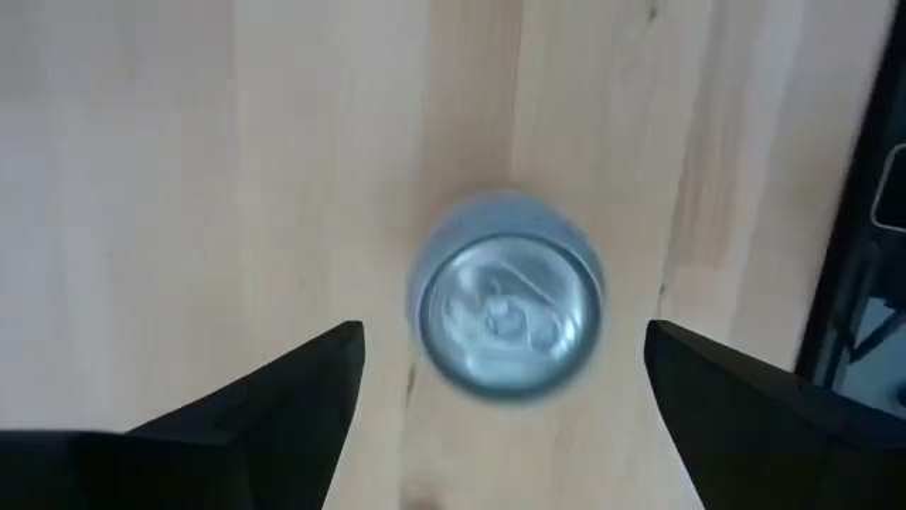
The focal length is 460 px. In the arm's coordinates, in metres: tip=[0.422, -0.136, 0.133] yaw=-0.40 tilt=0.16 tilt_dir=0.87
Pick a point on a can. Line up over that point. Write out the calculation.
Can: at (504, 299)
Spot straight below the gripper: (488, 309)
Offset right in the image ~ 0.004 m
Offset up in the image ~ 0.003 m
Image right, in the arm's axes = (cos(yaw), sin(yaw)) = (cos(-0.40), sin(-0.40)) = (0.921, -0.389)
Image up, in the arm's axes = (-sin(yaw), cos(yaw)) = (0.389, 0.921)
Move = offset right * image right + offset up * image up = 0.004 * (0.921, -0.389) + 0.003 * (0.389, 0.921) = (0.005, 0.001) m
New position = tip + move = (0.422, -0.136) + (0.005, 0.001) = (0.427, -0.135) m
Distance to move = sqrt(0.005**2 + 0.001**2) = 0.005 m
Already lined up (within 0.02 m)? 0.005 < 0.02, so yes
